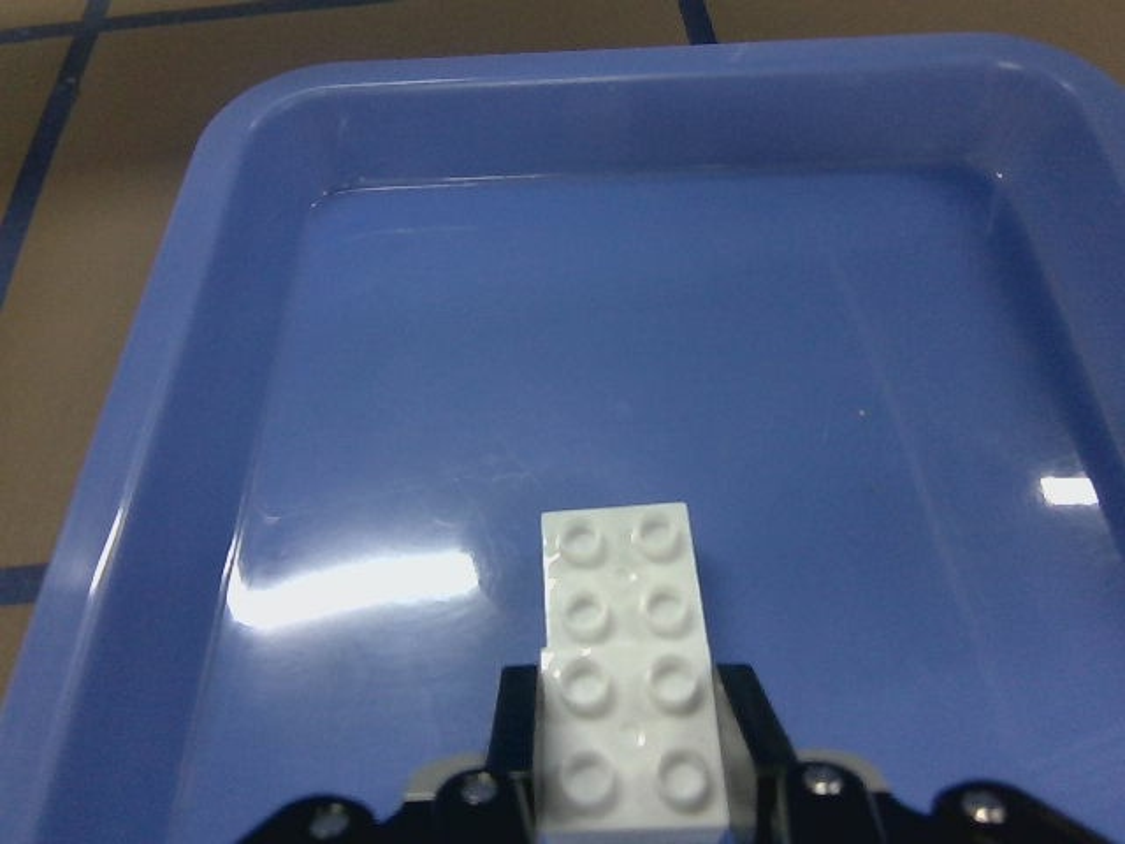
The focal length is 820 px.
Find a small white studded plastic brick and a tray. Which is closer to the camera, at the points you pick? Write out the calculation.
Small white studded plastic brick: pixel (626, 755), depth ≈ 14.3 cm
Tray: pixel (795, 291), depth ≈ 23.4 cm
Comparison: 14.3 < 23.4
Closer: small white studded plastic brick
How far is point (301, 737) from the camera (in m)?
0.18
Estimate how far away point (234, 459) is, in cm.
20.8
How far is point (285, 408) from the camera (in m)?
0.22
